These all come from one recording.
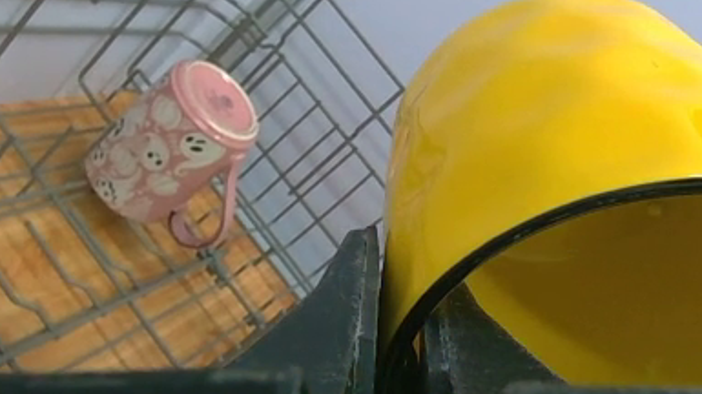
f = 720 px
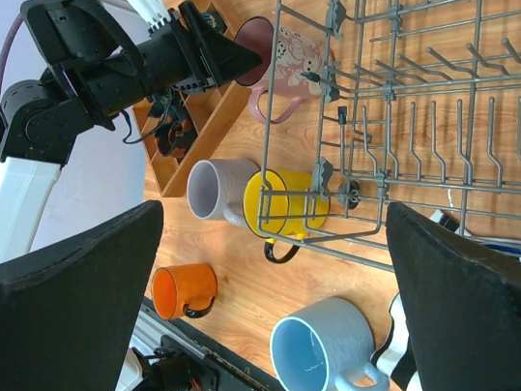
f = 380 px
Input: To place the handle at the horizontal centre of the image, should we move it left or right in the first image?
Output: right
